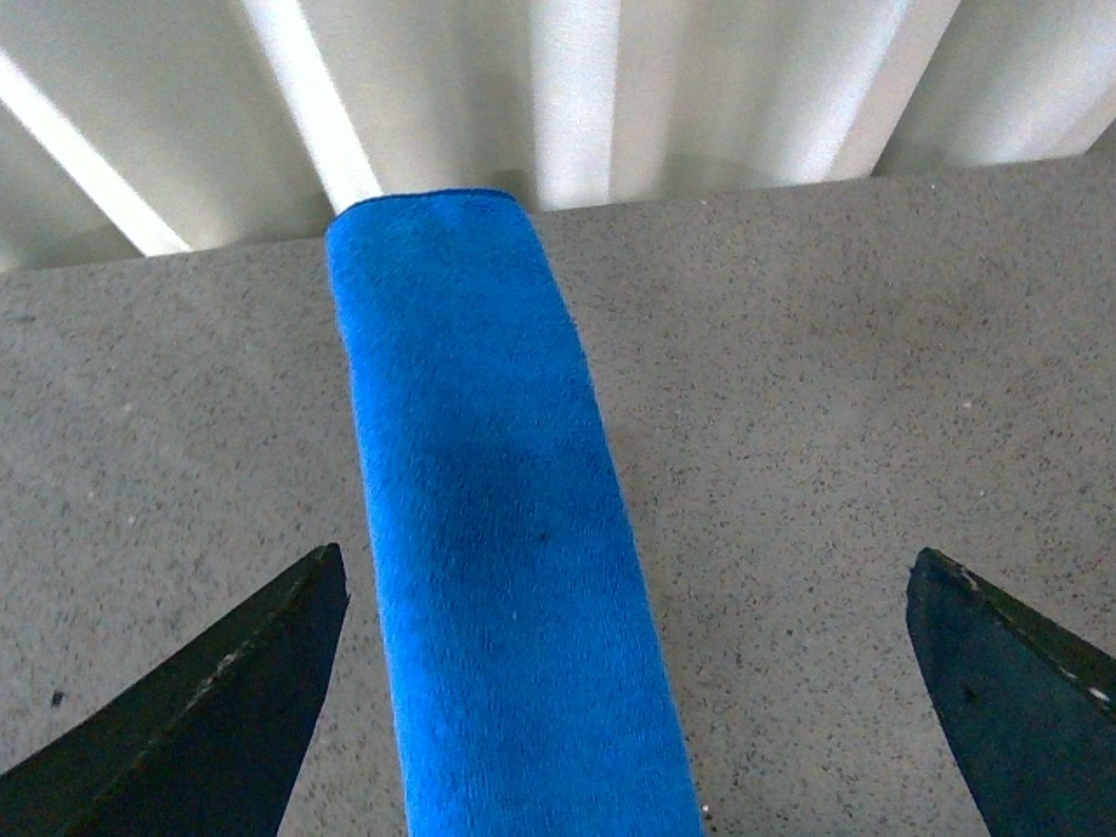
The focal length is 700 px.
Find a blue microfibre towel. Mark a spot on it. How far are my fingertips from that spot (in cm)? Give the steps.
Where the fingertips would meet: at (618, 575), depth ≈ 10.2 cm
Blue microfibre towel: at (536, 722), depth ≈ 20.4 cm
Forward = object depth − fingertip depth = 20.4 − 10.2 = 10.2 cm
Right of the fingertips ≈ -1.5 cm
Down from the fingertips ≈ 6.5 cm
Straight-line distance = √(forward² + right² + down²) = √(10.2² + (-1.5)² + 6.5²) = 12.2 cm
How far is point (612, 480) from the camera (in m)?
0.251
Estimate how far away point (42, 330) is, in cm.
45.2
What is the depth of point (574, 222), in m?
0.479
